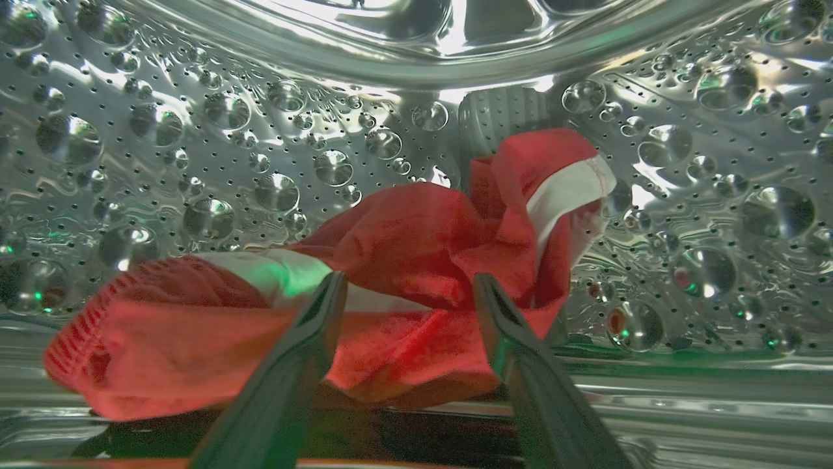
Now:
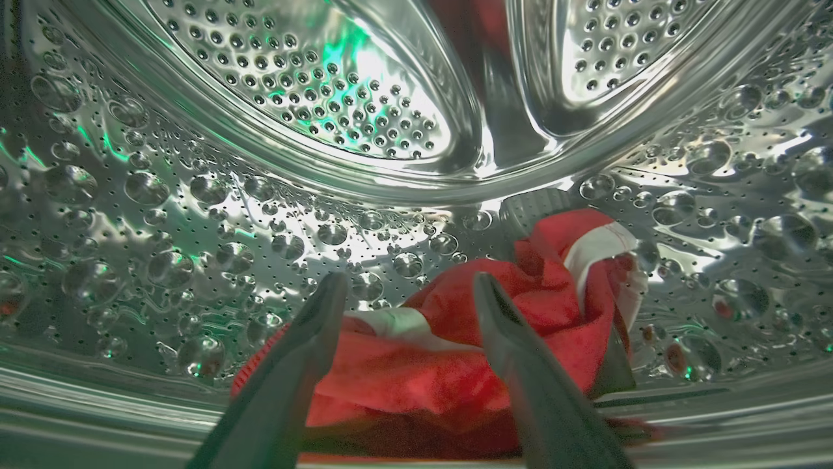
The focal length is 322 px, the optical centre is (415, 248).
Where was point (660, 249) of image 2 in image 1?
[634, 192]
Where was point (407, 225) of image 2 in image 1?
[336, 110]
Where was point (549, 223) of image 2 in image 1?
[519, 143]
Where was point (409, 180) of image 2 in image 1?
[345, 40]
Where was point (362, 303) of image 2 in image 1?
[268, 215]
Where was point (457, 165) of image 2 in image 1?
[414, 29]
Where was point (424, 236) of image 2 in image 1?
[359, 128]
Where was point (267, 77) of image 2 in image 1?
out of view
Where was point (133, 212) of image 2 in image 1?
out of view
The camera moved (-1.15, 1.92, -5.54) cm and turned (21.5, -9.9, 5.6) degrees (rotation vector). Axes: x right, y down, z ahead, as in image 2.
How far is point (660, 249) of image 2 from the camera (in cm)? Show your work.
Same point in image 1: (634, 192)
Lens distortion: small
Without the rotation = (634, 192) rotated by (-21.5, 9.9, -5.6) degrees = (723, 288)
Disparity in x = 723 - 660 = 63 px
Pixels from centre = 723 - 415 = 308 px
Depth = (focal length * move right - pixels from centre * move ahead) / disparity = (322 * (-1.15) - 308 * (-5.54)) / 63 = (-370.3 - (-1706.32)) / 63 = 1336.02 / 63 = 21.2 cm
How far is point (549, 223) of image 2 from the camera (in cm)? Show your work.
Same point in image 1: (519, 143)
Lens distortion: small
Without the rotation = (519, 143) rotated by (-21.5, 9.9, -5.6) degrees = (572, 252)
Disparity in y = 252 - 223 = 29 px
Pixels from centre = 252 - 248 = 4 px
Depth = (focal length * move down - pixels from centre * move ahead) / disparity = (322 * 1.92 - 4 * (-5.54)) / 29 = (618.24 - (-22.16)) / 29 = 640.4 / 29 = 22.1 cm
